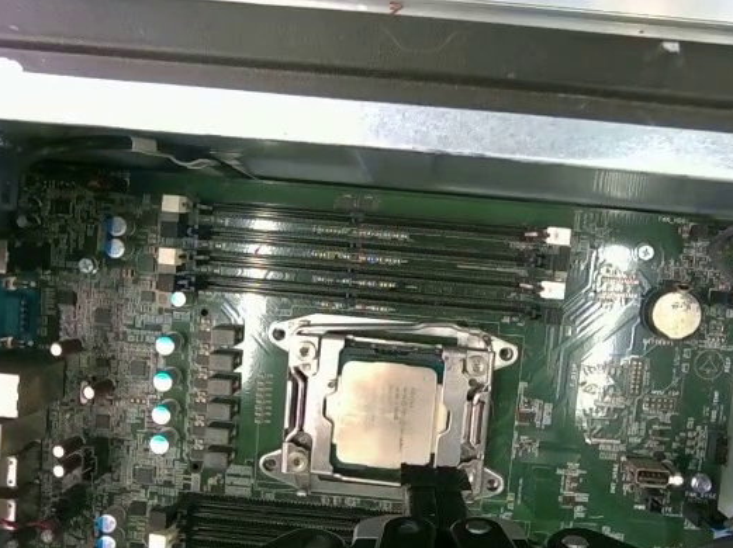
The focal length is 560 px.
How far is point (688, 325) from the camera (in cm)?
22.6
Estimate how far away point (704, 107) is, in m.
0.079
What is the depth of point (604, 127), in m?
0.079
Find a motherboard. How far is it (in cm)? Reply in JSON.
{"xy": [270, 346], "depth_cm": 23.5}
